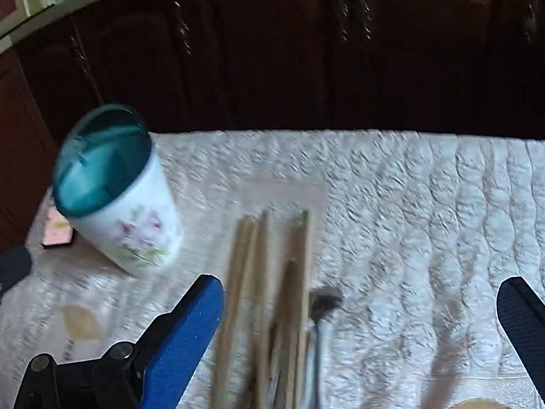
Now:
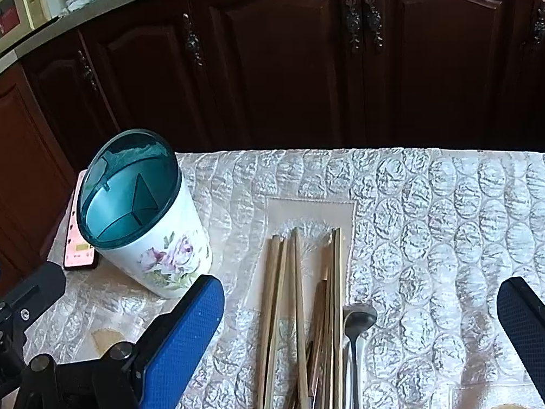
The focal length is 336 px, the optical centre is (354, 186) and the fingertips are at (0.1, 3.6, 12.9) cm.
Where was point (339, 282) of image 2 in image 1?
[306, 264]
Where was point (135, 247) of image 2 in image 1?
[103, 218]
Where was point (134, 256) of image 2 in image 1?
[103, 228]
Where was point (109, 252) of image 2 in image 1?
[79, 224]
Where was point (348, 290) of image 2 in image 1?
[316, 272]
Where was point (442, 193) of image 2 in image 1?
[417, 177]
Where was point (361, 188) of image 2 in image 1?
[334, 169]
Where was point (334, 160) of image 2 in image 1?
[308, 141]
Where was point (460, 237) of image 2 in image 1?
[435, 222]
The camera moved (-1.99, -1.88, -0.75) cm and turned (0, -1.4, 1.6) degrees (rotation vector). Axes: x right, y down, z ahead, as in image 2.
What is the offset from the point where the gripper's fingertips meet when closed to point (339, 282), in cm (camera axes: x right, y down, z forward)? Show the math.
Same point in image 1: (306, 264)
Lens distortion: small
With the camera's turn undone = (306, 264) rotated by (0, 1.4, -1.6) degrees = (317, 265)
Shift in x = 317 - 339 = -22 px
Pixels from centre = 317 - 354 = -37 px
Depth = (focal length * move right - pixels from centre * move ahead) / shift = (336 * (-1.99) - (-37) * (-0.75)) / (-22) = (-668.64 - 27.75) / (-22) = -696.39 / (-22) = 31.7 cm
Right of the camera ≈ -1.5 cm
Down from the camera ≈ 9.3 cm
From the fingertips = (right, down, depth) - fingertips = (-1.5, 9.3, 31.7) - (0.1, 3.6, 12.9) = (-1.6, 5.7, 18.8) cm
If I closed now, would that point be between the fingertips? no
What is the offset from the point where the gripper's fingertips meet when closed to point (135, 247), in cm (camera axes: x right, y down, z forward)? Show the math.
Same point in image 1: (103, 218)
Lens distortion: too large to triangulate
Depth ≈ 23.0 cm
Right of the camera ≈ -18.0 cm
Down from the camera ≈ 5.0 cm
From the fingertips = (right, down, depth) - fingertips = (-18.0, 5.0, 23.0) - (0.1, 3.6, 12.9) = (-18.1, 1.4, 10.1) cm
If I closed now, would that point be between the fingertips? no
